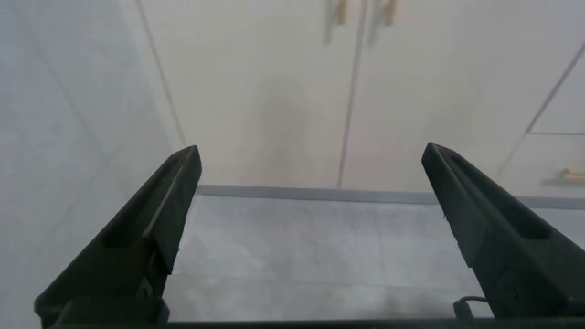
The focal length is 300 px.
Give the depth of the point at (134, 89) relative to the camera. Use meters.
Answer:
The camera is 0.588 meters from the point at (134, 89).
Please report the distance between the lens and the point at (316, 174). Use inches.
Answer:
Depth: 31.5 inches.
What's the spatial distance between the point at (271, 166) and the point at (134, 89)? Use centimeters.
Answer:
36.1 centimeters or so.
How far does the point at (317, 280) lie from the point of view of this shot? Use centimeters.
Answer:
75.6 centimeters from the camera.
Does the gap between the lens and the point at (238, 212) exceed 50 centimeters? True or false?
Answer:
True
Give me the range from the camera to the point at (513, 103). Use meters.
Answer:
Somewhere near 0.626 meters.
